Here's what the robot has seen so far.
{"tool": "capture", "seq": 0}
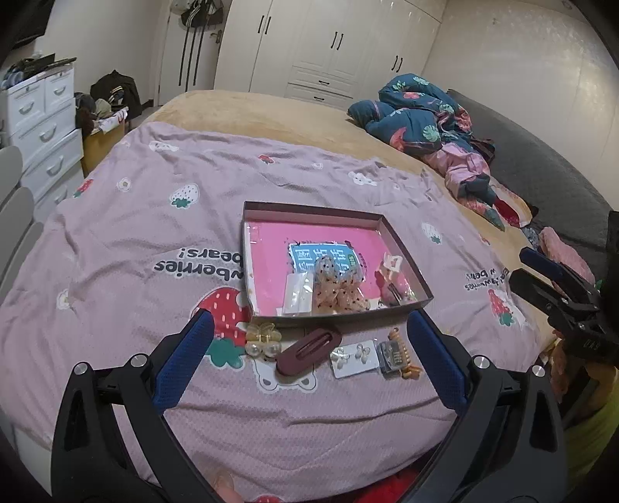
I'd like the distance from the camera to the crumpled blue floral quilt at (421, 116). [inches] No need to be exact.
43 inches
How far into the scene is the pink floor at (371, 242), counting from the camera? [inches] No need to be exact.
19 inches
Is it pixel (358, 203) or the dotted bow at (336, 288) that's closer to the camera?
The dotted bow at (336, 288)
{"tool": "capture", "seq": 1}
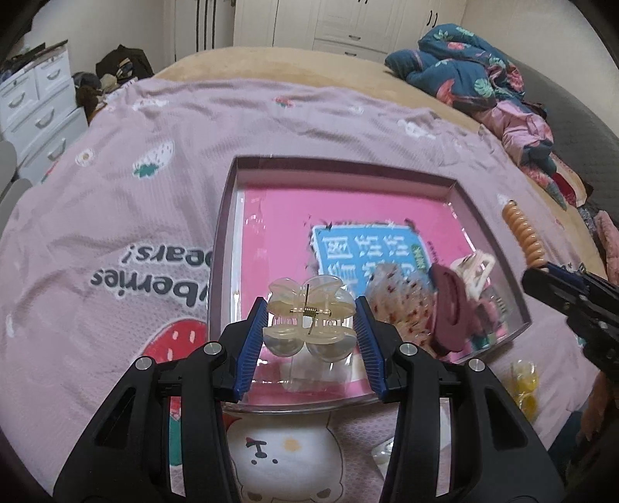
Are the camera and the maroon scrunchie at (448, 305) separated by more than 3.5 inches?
Yep
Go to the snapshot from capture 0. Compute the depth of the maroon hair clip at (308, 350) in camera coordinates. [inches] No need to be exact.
11 inches
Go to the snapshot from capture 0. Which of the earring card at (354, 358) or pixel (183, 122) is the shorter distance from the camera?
The earring card at (354, 358)
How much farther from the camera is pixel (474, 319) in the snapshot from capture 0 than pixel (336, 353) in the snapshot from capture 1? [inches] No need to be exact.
11 inches
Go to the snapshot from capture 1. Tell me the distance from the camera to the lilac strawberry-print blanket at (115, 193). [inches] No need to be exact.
8 inches
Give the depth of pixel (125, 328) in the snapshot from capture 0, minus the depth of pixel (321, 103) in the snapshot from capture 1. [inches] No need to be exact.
-8 inches
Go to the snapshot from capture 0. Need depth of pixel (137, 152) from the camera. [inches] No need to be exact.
18 inches
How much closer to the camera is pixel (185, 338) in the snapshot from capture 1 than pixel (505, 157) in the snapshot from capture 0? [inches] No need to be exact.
43 inches
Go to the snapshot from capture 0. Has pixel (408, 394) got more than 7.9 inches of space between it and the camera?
Yep
